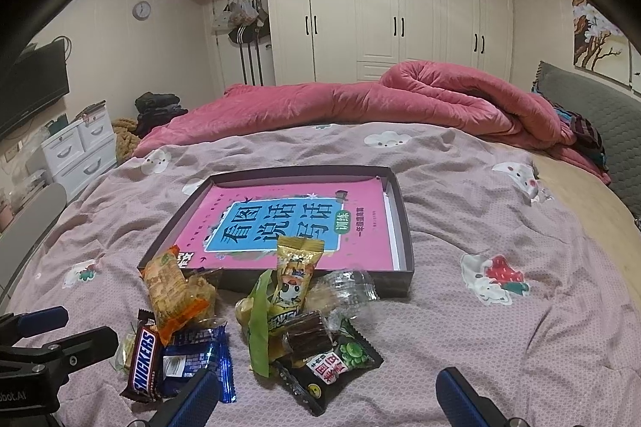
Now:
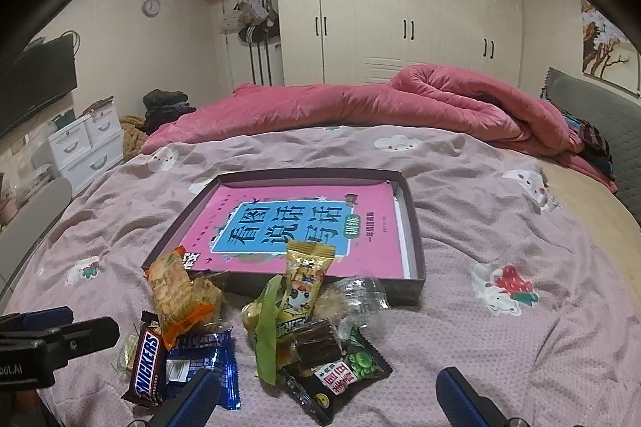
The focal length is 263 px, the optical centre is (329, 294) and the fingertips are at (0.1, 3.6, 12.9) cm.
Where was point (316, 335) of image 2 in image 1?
[307, 327]
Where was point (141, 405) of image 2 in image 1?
[139, 401]
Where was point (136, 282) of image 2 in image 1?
[132, 283]
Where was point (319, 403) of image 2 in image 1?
[312, 393]
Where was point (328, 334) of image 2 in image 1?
[318, 325]
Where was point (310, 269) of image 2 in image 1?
[300, 264]
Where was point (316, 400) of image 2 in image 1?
[308, 390]
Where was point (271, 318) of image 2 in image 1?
[263, 311]
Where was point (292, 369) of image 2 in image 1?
[284, 361]
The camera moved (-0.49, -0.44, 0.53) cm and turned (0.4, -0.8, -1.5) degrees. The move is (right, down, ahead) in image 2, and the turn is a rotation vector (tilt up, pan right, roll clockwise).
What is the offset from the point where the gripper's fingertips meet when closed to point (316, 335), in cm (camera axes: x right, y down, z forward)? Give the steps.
Match in image 1: (307, 327)
Lens distortion: small
Without the rotation = (307, 327) rotated by (-0.4, 0.8, 1.5) degrees = (310, 328)
Disparity in y = 328 − 335 = -7 px, too small to triangulate
Depth ≈ 17.4 cm
Right of the camera = (x − centre x) × depth / focal length = (316 − 329) × 17.4 / 263 = -0.9 cm
Down from the camera = (y − centre y) × depth / focal length = (335 − 294) × 17.4 / 263 = 2.7 cm
Offset = (right, down, depth) − fingertips = (-0.9, 2.7, 17.4) − (0.1, 3.6, 12.9) = (-1.0, -0.9, 4.5) cm
Would the fingertips close on that exact spot? no
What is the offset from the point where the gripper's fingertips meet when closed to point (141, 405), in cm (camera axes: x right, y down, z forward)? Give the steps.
Match in image 1: (139, 401)
Lens distortion: too large to triangulate
Depth ≈ 16.2 cm
Right of the camera ≈ -15.7 cm
Down from the camera ≈ 9.2 cm
Offset = (right, down, depth) − fingertips = (-15.7, 9.2, 16.2) − (0.1, 3.6, 12.9) = (-15.8, 5.6, 3.3) cm
Would the fingertips close on that exact spot? no
